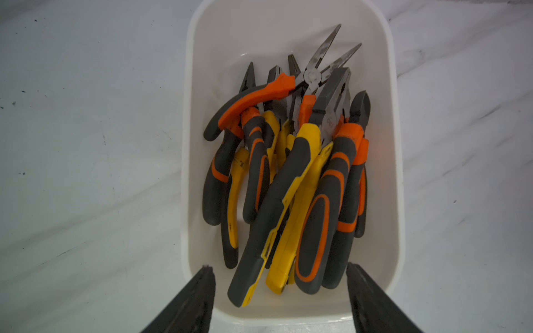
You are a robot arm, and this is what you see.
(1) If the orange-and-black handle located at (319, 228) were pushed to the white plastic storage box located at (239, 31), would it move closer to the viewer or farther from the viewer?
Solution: Farther.
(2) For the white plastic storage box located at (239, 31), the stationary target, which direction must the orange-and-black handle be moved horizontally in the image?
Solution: Left.
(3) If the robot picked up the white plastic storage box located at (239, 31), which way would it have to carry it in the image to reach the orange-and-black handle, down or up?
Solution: Down.
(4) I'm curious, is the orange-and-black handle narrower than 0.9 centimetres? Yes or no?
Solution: No.
